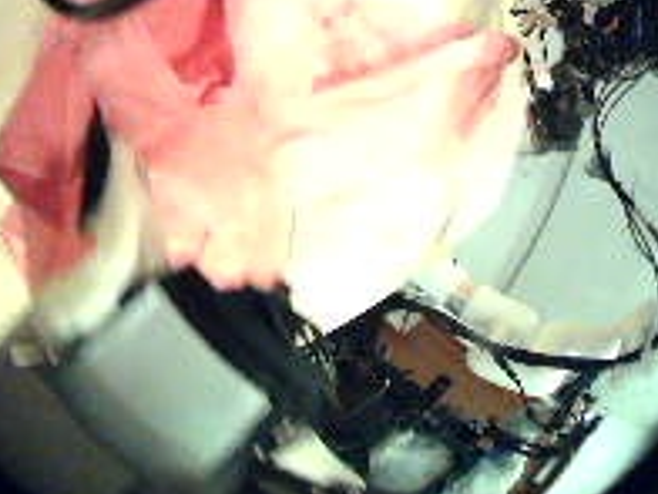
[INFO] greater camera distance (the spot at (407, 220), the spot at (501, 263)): The spot at (501, 263).
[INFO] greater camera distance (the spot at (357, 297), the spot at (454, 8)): The spot at (357, 297).
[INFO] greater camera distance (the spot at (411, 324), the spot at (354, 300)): The spot at (411, 324).
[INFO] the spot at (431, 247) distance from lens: 52.7cm.
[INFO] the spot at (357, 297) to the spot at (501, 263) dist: 123.0cm.
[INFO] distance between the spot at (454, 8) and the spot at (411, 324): 166.0cm.
